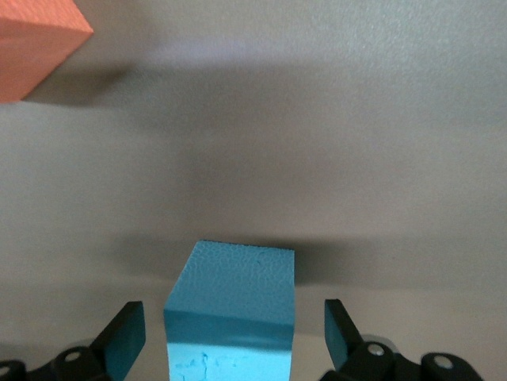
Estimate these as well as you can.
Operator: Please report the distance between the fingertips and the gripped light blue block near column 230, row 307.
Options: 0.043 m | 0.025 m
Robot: 0.025 m
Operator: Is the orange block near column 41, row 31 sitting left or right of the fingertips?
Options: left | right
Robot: left
